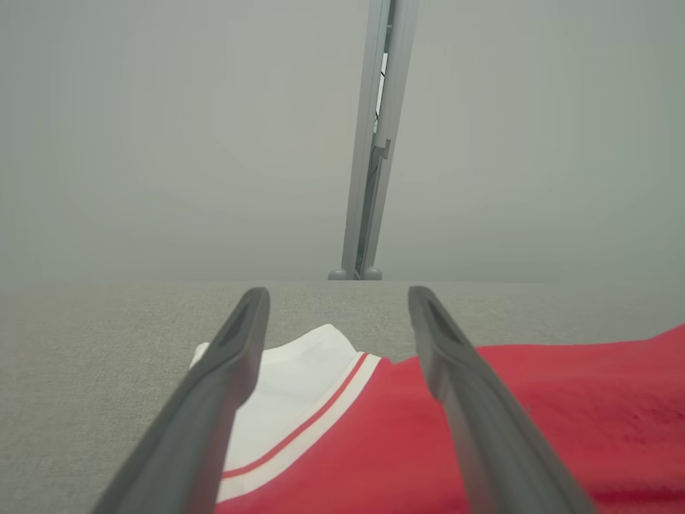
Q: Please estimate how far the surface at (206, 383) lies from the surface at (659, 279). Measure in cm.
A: 114.9
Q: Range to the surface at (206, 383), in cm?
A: 7.1
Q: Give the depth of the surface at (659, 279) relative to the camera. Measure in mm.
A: 857
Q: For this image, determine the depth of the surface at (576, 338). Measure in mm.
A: 355
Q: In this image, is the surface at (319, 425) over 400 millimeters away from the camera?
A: nope
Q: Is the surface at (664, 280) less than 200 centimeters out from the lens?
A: yep
